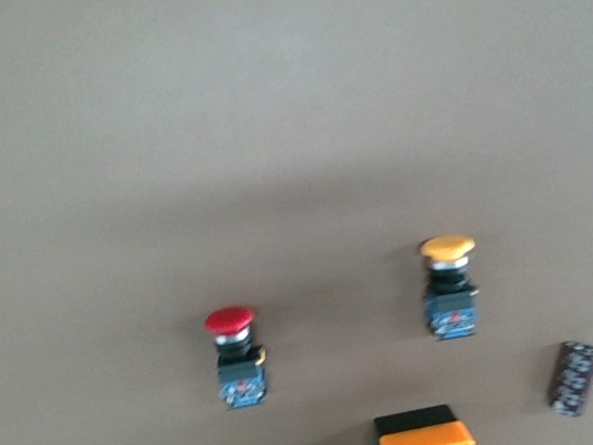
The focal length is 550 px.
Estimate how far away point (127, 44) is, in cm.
39.3
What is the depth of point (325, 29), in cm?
40.3
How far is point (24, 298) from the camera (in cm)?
43.7
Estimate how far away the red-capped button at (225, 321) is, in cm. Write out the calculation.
True span ≈ 3.7 cm
Endpoints: (205, 321), (251, 321)
Span in the image = 251 - 205 = 46 px
Distance from the camera = focal length × true span / span in the image = 550 × 3.7 / 46 = 44.2 cm
